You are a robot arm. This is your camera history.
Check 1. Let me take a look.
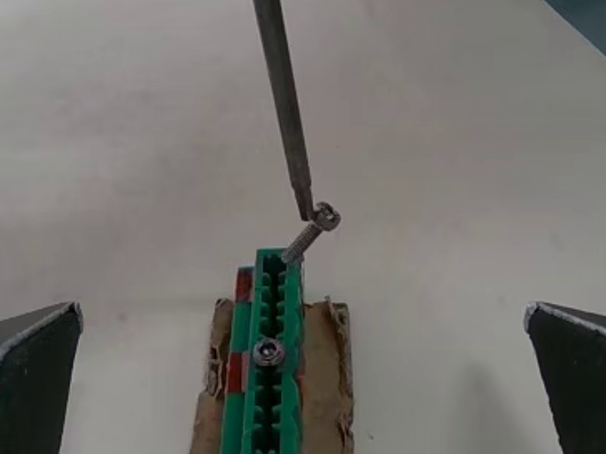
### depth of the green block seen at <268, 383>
About 0.107 metres.

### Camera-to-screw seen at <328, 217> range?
About 0.110 metres.

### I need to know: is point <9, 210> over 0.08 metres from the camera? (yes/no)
Yes.

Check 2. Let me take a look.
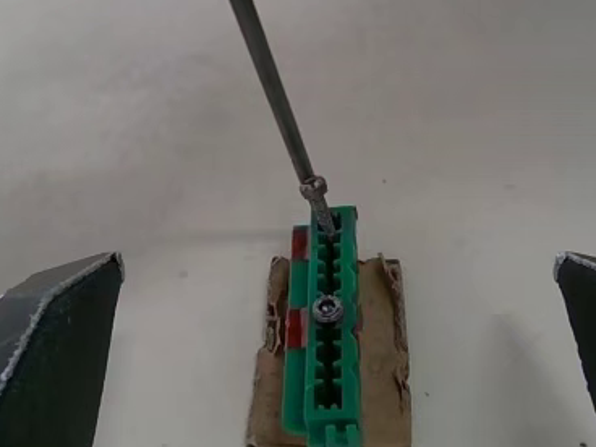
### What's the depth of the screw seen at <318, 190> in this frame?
About 0.121 metres.

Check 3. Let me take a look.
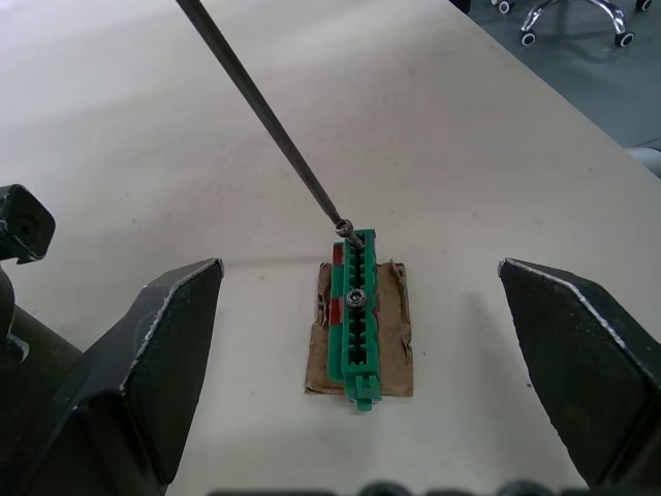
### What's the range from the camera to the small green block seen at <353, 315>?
About 0.109 metres.

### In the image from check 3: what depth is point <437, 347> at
About 0.113 metres.

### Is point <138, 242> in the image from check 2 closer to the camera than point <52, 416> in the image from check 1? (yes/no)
No.

